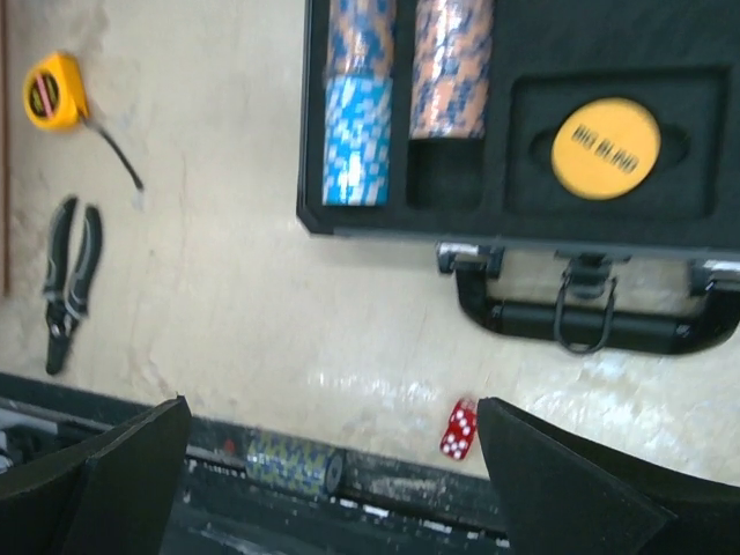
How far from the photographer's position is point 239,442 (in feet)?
1.34

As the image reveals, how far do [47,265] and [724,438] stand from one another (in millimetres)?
536

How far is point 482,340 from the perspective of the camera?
1.077 ft

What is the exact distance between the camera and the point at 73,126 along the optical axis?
42.8 centimetres

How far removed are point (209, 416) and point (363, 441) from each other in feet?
0.46

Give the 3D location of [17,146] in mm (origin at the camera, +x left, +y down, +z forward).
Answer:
(340, -127, 462)

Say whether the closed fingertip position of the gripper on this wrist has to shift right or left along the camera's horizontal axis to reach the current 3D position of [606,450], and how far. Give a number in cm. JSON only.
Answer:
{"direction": "right", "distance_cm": 5.6}

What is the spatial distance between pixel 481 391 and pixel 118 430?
262 millimetres

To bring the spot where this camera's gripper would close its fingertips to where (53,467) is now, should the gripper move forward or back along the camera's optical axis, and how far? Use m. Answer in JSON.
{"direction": "back", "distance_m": 0.062}

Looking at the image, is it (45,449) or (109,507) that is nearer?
(109,507)

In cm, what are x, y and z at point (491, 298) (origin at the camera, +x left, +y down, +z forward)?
(-7.2, 1.3, 30.4)

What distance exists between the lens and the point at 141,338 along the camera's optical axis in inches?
16.99

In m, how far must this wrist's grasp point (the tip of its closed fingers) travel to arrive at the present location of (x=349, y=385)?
0.22

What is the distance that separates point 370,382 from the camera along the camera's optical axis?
35.9cm

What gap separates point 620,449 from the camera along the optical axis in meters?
0.31

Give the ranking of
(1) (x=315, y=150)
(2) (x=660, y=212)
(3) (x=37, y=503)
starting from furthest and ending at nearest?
(1) (x=315, y=150) > (2) (x=660, y=212) > (3) (x=37, y=503)

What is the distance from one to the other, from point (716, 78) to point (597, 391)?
0.18 meters

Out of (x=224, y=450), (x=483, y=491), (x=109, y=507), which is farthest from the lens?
(x=224, y=450)

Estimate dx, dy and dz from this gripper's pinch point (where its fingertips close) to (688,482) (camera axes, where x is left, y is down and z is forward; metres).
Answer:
(-0.061, -0.006, -0.065)

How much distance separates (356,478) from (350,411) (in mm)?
53

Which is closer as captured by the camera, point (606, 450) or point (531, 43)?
point (606, 450)

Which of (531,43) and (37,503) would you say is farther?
(531,43)

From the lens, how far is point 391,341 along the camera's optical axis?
1.150 ft

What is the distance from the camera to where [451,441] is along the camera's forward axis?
0.32m

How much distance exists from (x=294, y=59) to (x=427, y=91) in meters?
0.14

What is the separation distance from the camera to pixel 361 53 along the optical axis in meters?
0.27

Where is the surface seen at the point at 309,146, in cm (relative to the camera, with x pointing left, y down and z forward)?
(3.7, -7.9, 30.1)
